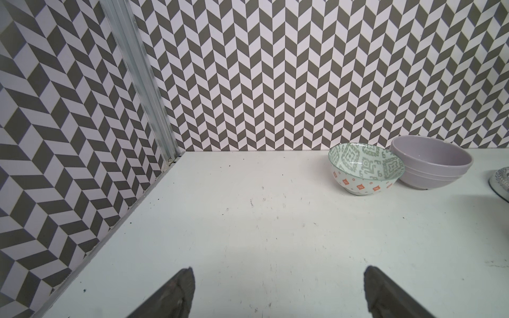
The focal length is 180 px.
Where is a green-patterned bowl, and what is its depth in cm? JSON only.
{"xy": [366, 170], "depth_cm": 35.2}
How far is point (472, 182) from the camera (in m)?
0.339
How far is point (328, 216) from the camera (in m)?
0.283
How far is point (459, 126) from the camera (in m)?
0.455
